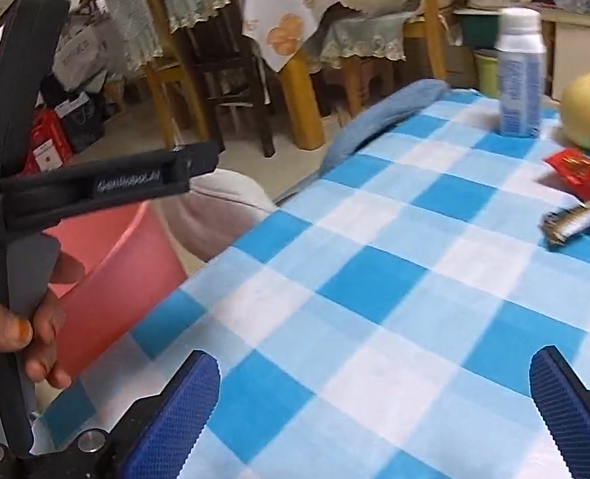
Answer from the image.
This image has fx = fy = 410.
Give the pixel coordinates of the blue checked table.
442,333
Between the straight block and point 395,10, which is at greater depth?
can't see any straight block
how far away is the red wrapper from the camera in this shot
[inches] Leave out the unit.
10.3
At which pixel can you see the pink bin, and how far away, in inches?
111,281, 11.5 inches
